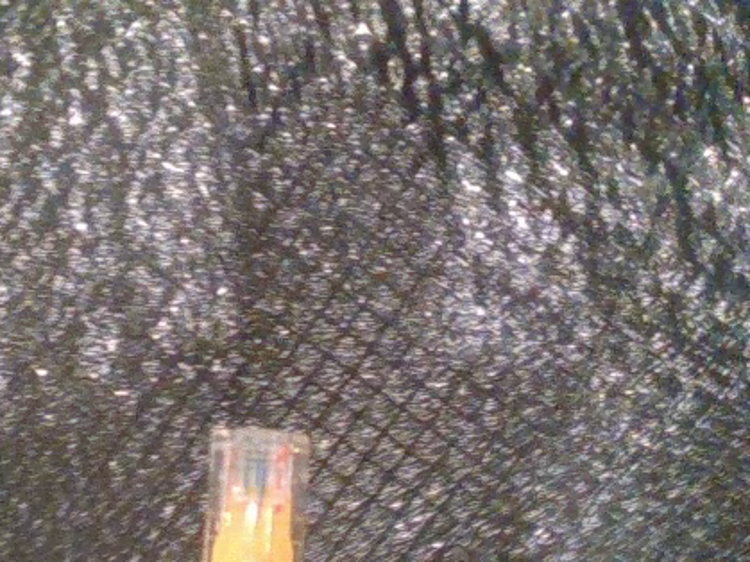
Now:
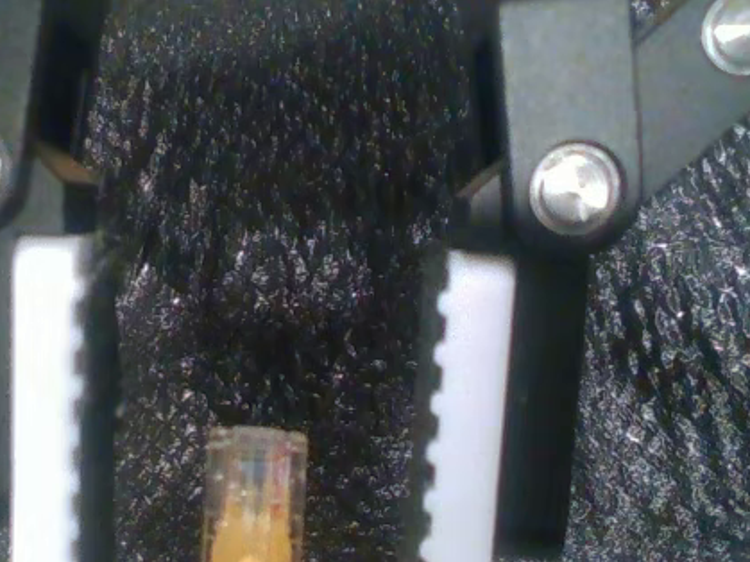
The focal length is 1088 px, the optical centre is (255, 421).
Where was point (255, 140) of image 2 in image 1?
out of view
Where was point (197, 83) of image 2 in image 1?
out of view
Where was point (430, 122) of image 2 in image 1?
out of view
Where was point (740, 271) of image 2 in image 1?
out of view
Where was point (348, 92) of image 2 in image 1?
out of view
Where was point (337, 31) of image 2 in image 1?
out of view
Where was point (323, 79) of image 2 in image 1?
out of view
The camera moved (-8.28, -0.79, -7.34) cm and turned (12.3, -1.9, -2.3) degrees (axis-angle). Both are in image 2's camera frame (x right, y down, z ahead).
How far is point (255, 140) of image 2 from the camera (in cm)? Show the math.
Same point in image 1: out of view, so can't triangulate
Estimated depth: about 42.3 cm
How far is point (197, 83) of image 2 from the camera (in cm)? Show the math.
Same point in image 1: out of view, so can't triangulate
Estimated depth: about 42.9 cm
